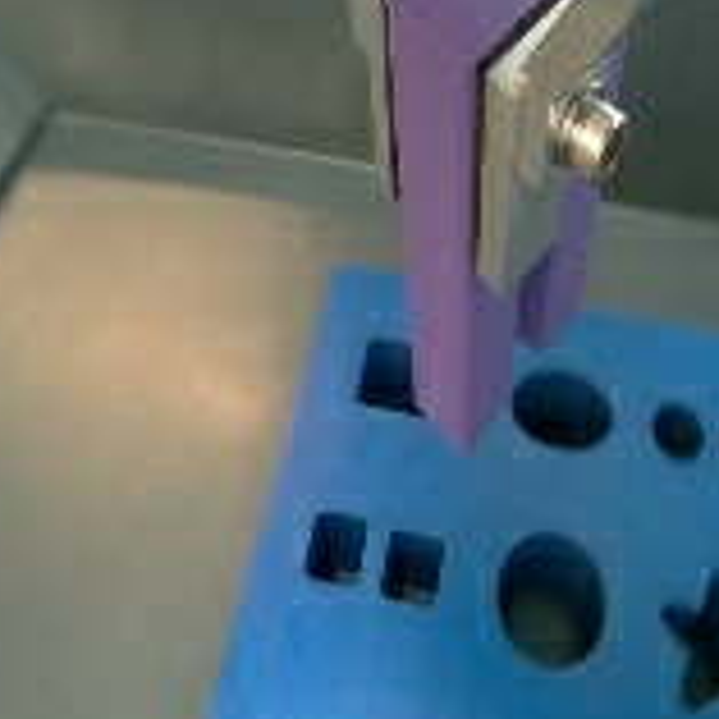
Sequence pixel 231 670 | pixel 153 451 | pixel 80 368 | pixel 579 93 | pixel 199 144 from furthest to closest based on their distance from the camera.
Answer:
pixel 199 144 → pixel 80 368 → pixel 153 451 → pixel 231 670 → pixel 579 93

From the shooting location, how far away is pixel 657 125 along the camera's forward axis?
1.269ft

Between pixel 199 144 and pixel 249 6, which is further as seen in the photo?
pixel 199 144

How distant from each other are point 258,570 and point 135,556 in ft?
0.310

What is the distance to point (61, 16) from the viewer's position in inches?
18.60

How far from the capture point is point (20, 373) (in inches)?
16.53

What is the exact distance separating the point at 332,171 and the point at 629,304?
195 millimetres

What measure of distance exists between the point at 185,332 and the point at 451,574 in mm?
205

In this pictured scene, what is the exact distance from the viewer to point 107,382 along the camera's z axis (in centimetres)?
40.9

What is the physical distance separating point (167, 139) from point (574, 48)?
1.415 feet

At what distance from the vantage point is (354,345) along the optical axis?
0.338 m

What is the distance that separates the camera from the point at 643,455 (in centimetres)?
29.6

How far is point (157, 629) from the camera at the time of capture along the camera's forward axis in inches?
13.55

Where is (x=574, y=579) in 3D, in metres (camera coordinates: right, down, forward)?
(0.092, 0.071, 0.299)

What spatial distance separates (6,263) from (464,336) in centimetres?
38.5

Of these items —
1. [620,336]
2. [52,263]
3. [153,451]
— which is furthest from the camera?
[52,263]

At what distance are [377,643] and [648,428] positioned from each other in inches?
5.29

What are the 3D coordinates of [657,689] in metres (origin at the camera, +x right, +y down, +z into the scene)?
(0.110, 0.092, 0.256)

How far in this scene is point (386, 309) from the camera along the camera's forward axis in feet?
1.133

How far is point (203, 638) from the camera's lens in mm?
339

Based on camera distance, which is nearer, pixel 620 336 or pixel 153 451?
pixel 620 336

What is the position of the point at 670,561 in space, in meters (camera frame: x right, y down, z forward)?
(0.125, 0.061, 0.275)

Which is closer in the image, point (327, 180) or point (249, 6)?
point (249, 6)
